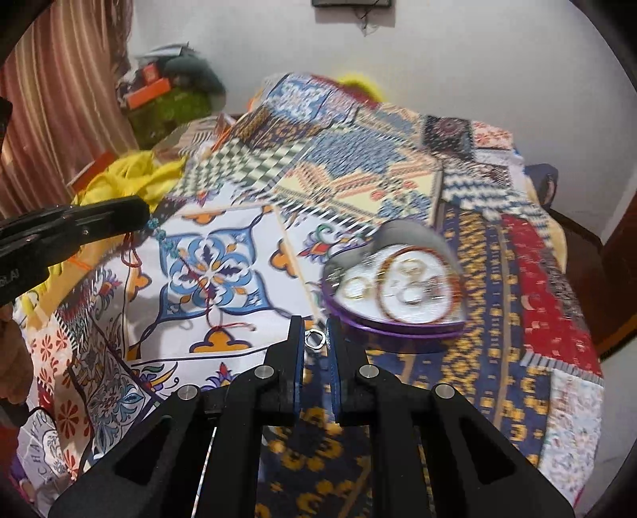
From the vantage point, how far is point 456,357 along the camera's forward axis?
0.135m

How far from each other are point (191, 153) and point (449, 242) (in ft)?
3.127

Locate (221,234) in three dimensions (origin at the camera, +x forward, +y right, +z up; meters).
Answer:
(0.215, -0.082, 0.027)

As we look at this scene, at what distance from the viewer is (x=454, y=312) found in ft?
0.433

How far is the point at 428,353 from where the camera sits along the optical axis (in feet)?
0.465

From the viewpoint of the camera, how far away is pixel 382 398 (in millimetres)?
65

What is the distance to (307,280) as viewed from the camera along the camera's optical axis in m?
0.200

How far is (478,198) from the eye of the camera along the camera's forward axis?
9.93 inches

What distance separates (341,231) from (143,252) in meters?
0.188

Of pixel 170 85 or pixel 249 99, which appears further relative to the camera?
pixel 249 99

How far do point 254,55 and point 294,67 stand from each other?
0.287m

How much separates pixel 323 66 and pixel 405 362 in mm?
1475

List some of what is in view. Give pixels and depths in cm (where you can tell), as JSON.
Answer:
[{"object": "quilt", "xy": [223, 279], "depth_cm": 19.3}, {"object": "tin", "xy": [394, 319], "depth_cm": 14.3}, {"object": "small silver ring", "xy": [315, 340]}, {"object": "beaded cord", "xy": [160, 234]}, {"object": "braided bangle", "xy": [414, 287]}]

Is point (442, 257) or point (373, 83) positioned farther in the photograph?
point (373, 83)

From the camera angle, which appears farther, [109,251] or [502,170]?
[502,170]

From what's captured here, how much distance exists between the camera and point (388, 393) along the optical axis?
0.067 metres

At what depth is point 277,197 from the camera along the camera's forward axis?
25.6cm

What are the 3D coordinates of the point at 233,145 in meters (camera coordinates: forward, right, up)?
(0.430, -0.152, 0.234)
